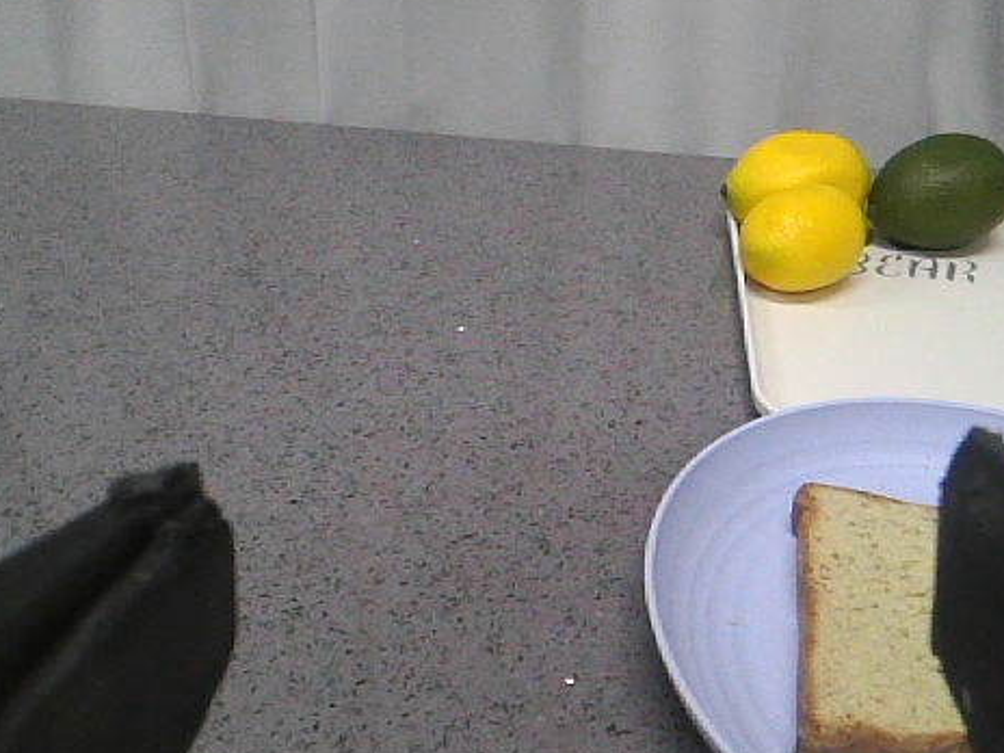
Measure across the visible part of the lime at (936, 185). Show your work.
Actual size ≈ 6.6 cm
Endpoints: (911, 144), (970, 242)
Apparent size = √((970 − 911)² + (242 − 144)²) = 114 px
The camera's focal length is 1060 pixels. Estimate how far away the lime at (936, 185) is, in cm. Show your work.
Depth = focal length × actual size ÷ apparent size = 1060 × 6.6 ÷ 114 = 61.4 cm
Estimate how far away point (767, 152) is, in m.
0.612
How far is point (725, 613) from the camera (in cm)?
35.4
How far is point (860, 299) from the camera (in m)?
0.575
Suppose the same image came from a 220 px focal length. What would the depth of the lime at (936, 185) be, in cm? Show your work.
Depth = focal length × actual size ÷ apparent size = 220 × 6.6 ÷ 114 = 12.7 cm
